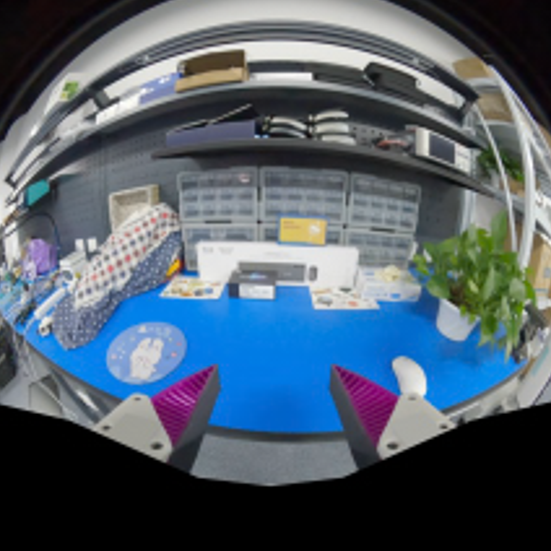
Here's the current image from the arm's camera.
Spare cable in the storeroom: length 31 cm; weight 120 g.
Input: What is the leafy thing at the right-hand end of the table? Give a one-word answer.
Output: Plant
Input: How far does the camera sit from the spot at (372, 443)? Answer in millimeters. Digits only.
Output: 63
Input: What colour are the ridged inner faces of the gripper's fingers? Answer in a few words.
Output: Purple or magenta
Input: For the white box located at (261, 261) and the blue table located at (271, 333), how much farther from the camera is the first? Answer in millimeters. Digits only.
Output: 189
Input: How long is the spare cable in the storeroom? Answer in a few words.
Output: 31 cm
Input: What's the spatial distance between the blue table located at (271, 333) and the small white mouse located at (409, 378)? Answer in millimeters. Digits only.
Output: 335
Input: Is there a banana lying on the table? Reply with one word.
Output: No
